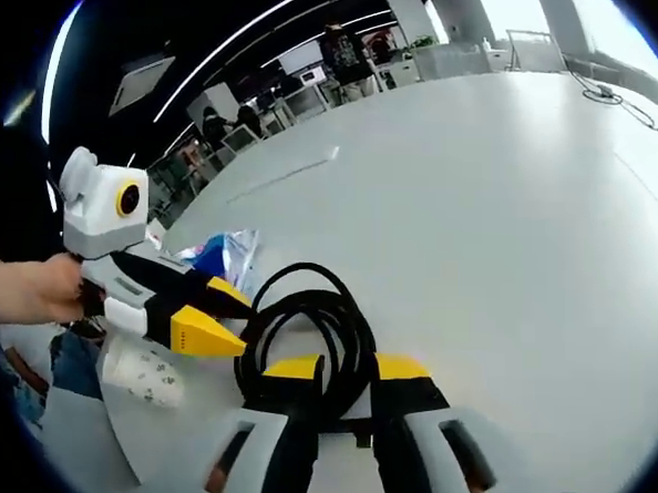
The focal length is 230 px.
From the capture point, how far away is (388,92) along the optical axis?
2.285 ft

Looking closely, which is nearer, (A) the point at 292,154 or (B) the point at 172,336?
(B) the point at 172,336

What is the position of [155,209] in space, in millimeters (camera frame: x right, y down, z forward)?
(-3833, -828, 4074)

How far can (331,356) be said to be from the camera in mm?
130

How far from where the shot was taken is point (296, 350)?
15.5cm

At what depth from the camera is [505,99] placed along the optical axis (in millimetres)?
307

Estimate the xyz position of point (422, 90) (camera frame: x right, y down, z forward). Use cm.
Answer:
(27.5, -47.6, 54.9)

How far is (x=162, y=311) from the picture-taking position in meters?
0.110

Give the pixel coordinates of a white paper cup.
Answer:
[143, 378]

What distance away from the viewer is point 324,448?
0.317 ft

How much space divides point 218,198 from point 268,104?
324.8 cm

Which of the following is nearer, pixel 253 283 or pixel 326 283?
pixel 326 283

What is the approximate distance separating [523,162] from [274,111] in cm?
380.0

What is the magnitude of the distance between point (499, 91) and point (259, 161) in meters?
0.708

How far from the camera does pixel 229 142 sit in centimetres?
274.6

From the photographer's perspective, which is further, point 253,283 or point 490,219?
point 253,283

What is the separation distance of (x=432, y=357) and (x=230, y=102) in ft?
19.080

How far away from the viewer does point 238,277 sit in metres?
0.219
